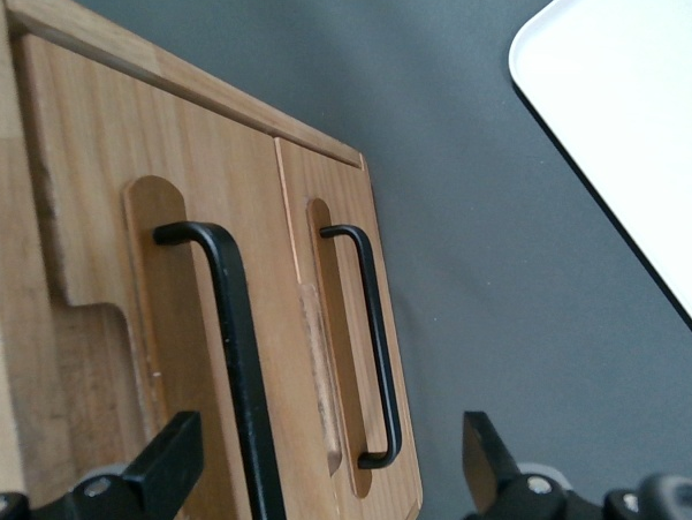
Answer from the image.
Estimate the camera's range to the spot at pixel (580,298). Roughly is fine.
Roughly 14 inches from the viewpoint.
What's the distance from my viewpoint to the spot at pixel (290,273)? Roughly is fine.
The depth is 11 inches.
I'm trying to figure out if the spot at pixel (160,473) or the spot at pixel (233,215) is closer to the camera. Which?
The spot at pixel (160,473) is in front.
